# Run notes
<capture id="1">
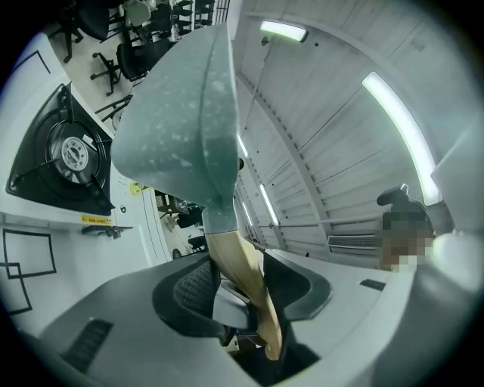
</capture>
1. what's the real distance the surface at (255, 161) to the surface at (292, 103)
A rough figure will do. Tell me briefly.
About 2.2 meters apart.
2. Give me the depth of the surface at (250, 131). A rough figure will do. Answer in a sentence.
The camera is 3.3 meters from the surface at (250, 131).
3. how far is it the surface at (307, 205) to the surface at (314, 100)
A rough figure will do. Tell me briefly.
Approximately 1.9 meters.
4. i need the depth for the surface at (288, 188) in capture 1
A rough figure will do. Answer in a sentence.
I'd say 2.6 meters.
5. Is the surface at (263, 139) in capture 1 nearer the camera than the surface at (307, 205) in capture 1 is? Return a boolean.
false
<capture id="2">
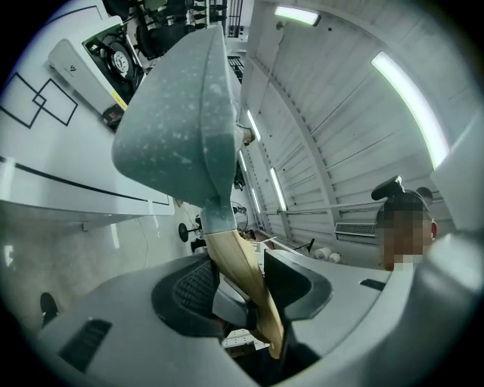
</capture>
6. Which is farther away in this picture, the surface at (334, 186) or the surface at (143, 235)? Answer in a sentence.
The surface at (334, 186) is deeper.
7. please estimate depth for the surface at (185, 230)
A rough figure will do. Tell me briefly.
Roughly 2.2 meters from the viewpoint.
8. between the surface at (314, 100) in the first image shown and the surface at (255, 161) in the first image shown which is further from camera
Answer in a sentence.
My answer is the surface at (255, 161) in the first image shown.
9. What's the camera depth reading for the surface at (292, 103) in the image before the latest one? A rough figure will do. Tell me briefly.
Looks like 1.6 meters.
